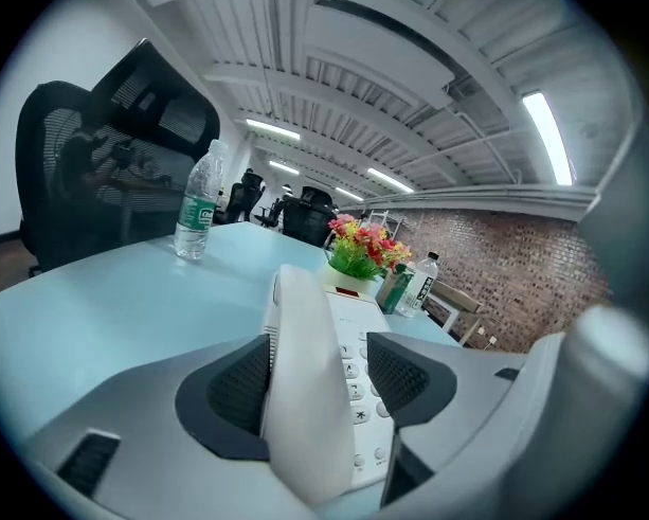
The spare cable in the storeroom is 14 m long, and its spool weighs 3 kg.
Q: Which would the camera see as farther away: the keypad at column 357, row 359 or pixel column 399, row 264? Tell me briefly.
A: Pixel column 399, row 264 lies farther out.
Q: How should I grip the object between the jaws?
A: Gently, around its middle
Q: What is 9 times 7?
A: It's 63
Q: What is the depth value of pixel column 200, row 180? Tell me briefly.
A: 21 cm, roughly.
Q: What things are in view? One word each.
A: Phone, flowers, bottles, chairs, table, lights
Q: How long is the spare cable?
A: 14 m
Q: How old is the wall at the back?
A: Can't tell from the photo
